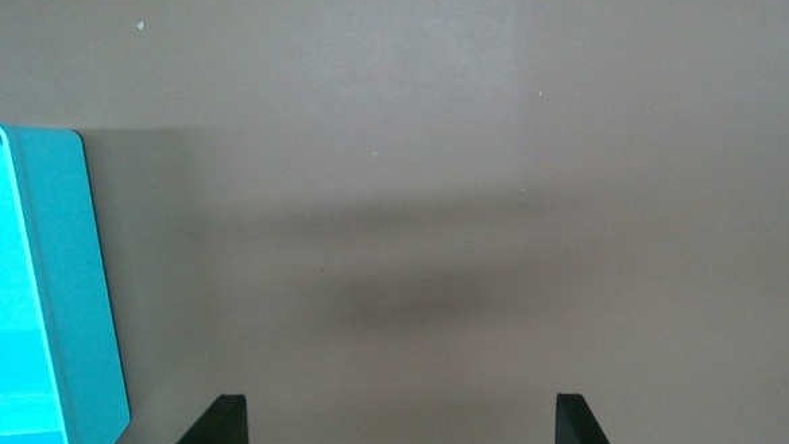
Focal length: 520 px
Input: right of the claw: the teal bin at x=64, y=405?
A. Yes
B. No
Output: B
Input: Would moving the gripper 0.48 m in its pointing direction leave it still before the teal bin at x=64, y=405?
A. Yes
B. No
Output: B
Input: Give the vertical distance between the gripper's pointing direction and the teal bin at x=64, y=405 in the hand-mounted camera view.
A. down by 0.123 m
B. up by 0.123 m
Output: A
